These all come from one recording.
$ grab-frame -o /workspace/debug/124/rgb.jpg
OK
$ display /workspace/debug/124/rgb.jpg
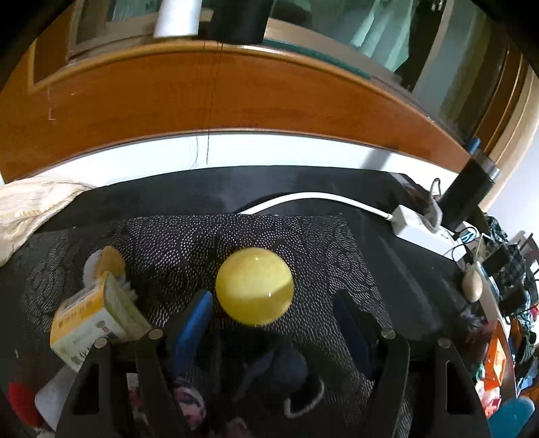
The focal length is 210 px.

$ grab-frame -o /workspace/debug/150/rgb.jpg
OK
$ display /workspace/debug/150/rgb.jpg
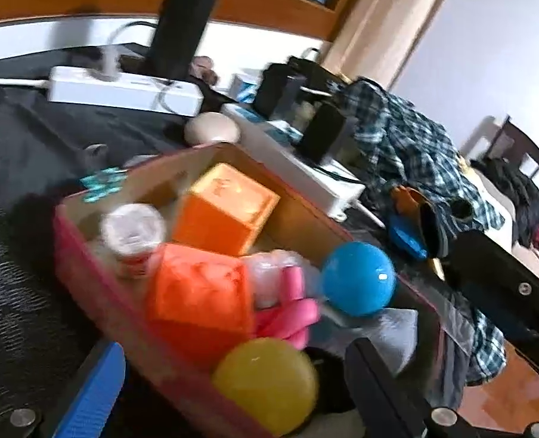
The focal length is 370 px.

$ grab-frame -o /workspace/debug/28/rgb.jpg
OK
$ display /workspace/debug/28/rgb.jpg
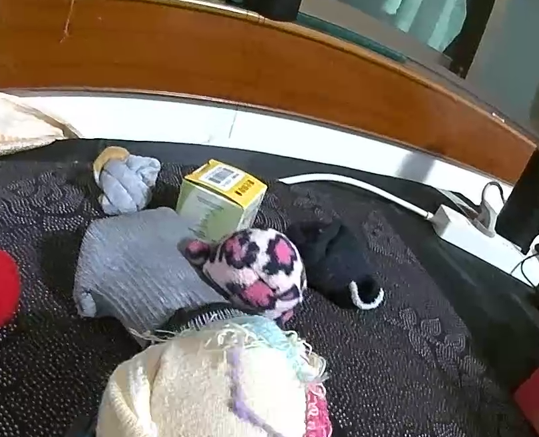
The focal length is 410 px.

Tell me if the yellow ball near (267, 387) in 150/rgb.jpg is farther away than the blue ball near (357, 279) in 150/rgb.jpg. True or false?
False
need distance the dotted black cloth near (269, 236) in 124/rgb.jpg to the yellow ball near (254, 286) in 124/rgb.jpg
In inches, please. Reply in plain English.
Around 3.6 inches, point to point.
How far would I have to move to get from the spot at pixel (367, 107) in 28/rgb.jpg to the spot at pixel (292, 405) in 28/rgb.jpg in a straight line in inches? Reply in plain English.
Roughly 20.0 inches.
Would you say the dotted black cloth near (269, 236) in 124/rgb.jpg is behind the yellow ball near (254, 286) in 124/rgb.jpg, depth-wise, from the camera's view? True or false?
True
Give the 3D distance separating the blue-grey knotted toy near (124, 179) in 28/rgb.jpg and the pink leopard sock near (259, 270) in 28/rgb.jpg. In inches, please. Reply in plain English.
5.3 inches or so.
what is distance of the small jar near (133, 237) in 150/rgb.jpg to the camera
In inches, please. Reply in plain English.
Around 8.4 inches.
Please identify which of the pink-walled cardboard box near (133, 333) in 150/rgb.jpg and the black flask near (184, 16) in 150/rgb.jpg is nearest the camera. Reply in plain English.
It's the pink-walled cardboard box.
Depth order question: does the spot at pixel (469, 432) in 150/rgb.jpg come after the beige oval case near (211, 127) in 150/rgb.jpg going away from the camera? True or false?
False
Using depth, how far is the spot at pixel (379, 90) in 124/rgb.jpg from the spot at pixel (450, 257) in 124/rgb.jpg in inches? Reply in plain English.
Straight line: 12.2 inches.
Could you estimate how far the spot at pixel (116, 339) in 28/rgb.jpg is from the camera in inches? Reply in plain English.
About 7.6 inches.
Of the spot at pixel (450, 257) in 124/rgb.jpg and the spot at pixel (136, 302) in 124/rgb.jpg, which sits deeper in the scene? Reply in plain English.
The spot at pixel (450, 257) in 124/rgb.jpg lies farther out.
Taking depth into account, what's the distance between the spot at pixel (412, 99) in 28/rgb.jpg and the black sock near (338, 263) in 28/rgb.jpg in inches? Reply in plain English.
Approximately 15.5 inches.
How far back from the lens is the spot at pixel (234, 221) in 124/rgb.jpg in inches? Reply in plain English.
Roughly 8.1 inches from the viewpoint.
